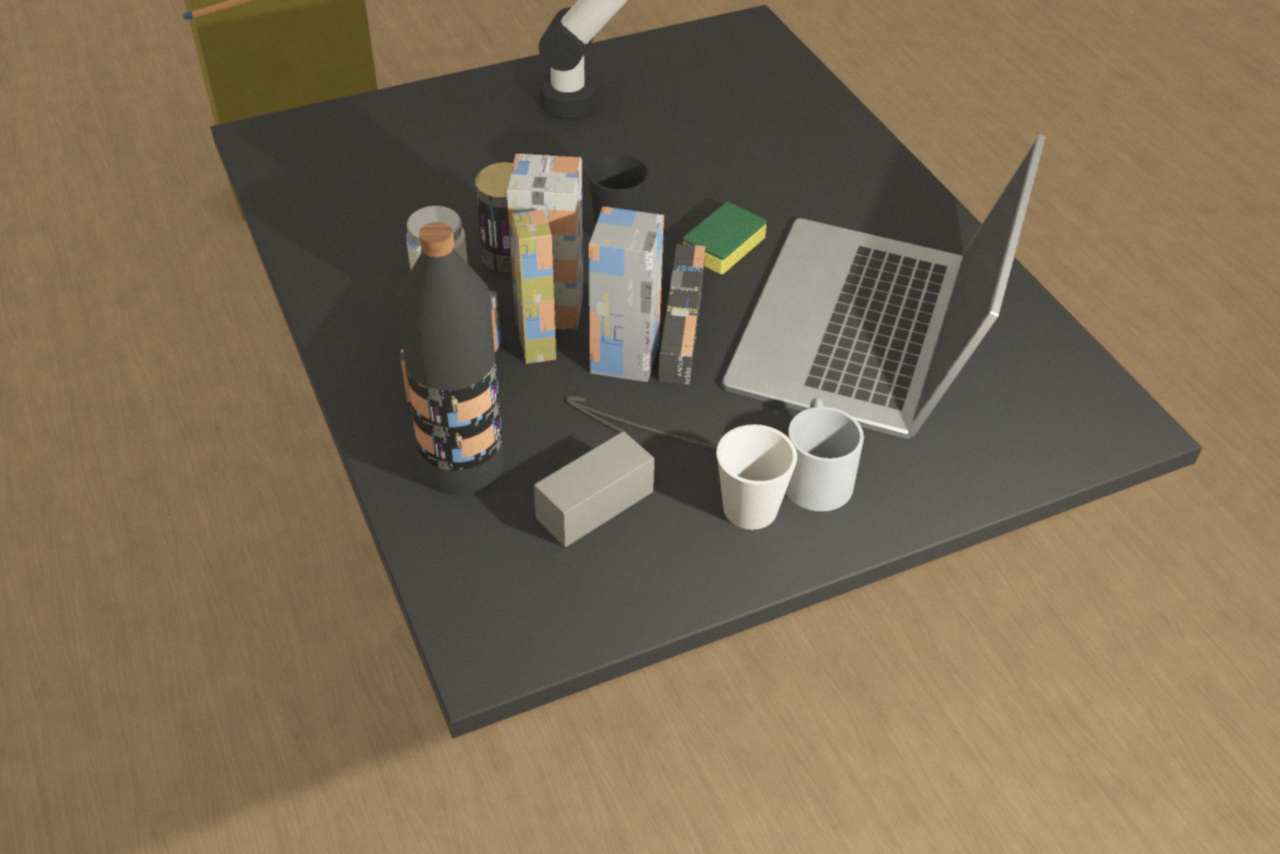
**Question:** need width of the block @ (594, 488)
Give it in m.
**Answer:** 0.07 m

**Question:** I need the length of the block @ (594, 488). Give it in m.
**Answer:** 0.13 m

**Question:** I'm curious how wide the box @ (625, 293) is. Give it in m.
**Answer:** 0.07 m

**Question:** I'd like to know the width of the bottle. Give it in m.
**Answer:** 0.09 m

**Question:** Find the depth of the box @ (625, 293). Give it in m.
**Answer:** 1.44 m

